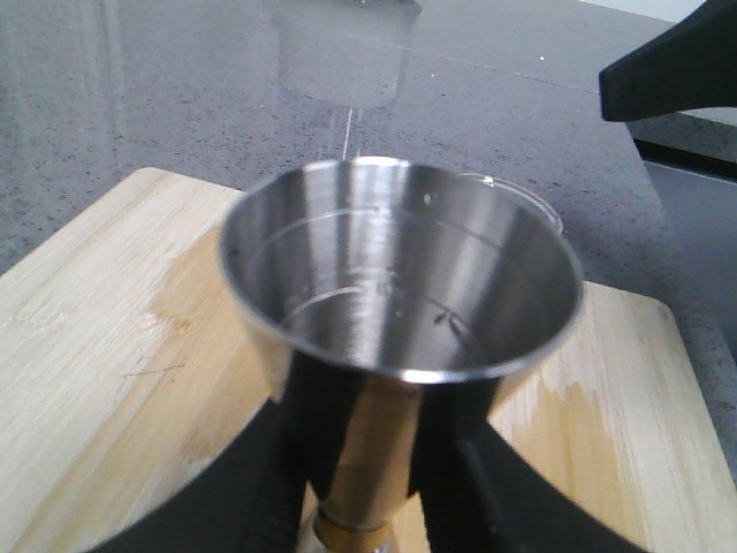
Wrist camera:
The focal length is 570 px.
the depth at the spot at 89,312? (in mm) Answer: Roughly 209 millimeters
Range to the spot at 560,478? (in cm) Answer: Roughly 18.8 centimeters
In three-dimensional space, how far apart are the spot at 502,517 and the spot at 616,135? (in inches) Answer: Roughly 20.7 inches
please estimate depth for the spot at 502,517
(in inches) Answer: Roughly 2.7 inches
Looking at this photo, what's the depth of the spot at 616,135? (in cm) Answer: Roughly 52.7 centimeters
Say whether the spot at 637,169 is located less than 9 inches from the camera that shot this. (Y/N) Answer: N
